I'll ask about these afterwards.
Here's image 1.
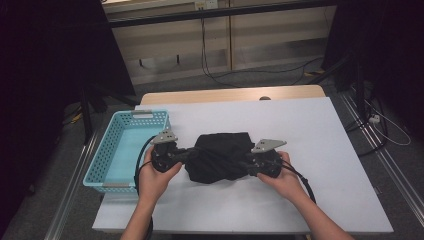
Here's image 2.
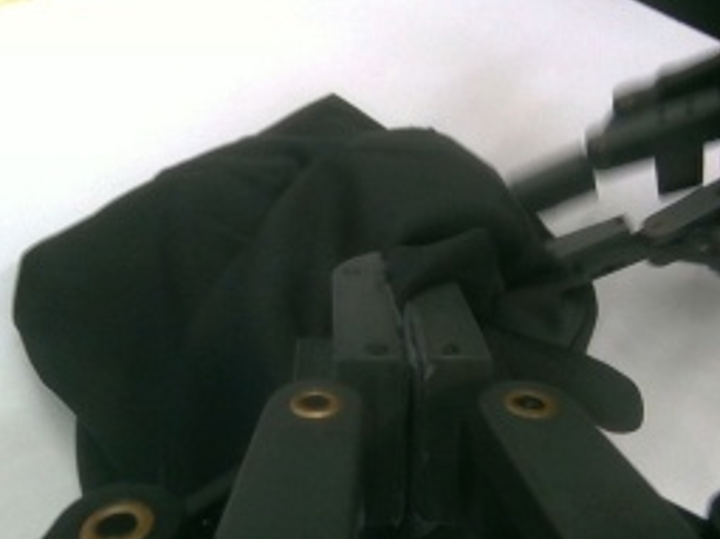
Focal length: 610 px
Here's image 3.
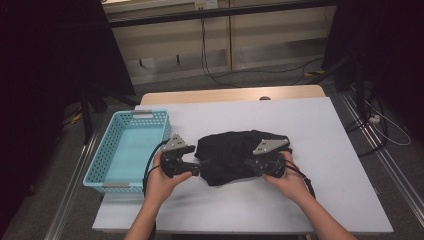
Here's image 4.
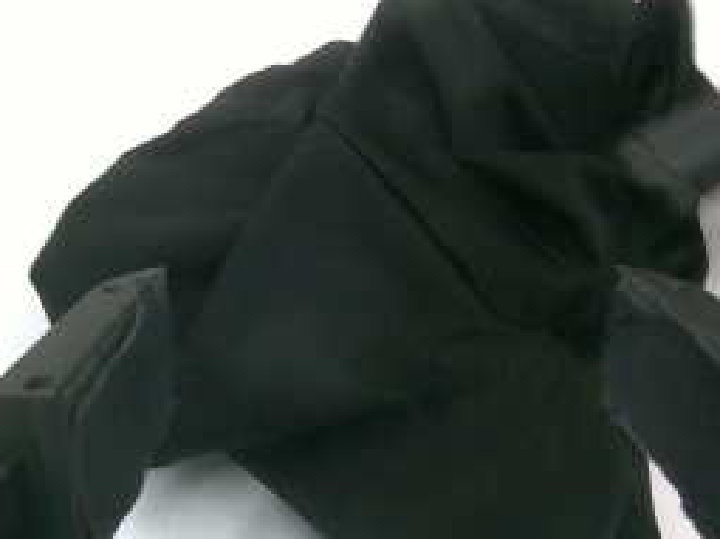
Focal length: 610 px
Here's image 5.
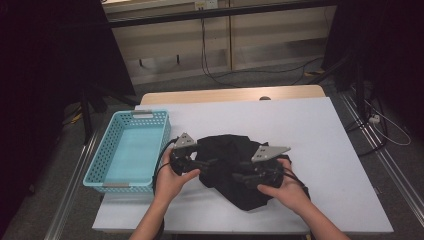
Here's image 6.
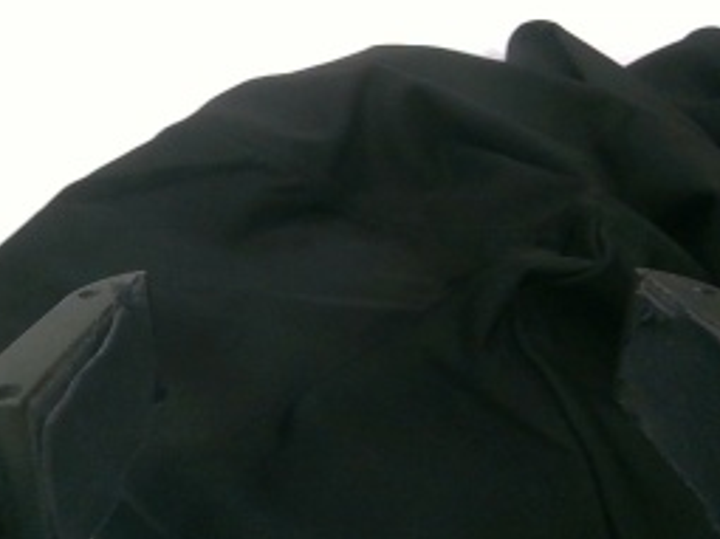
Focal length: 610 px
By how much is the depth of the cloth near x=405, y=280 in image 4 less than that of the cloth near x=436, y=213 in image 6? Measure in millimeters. 29 mm
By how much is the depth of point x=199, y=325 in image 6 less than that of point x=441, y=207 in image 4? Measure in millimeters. 26 mm
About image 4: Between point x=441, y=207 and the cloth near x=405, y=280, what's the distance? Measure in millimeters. 28 mm
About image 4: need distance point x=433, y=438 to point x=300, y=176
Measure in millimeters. 83 mm
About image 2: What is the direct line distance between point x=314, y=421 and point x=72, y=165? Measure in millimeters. 237 mm
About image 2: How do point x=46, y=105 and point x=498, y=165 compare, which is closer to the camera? Point x=46, y=105
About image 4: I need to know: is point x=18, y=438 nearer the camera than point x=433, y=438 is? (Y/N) Y
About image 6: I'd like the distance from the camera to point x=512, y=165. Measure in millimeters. 210 mm
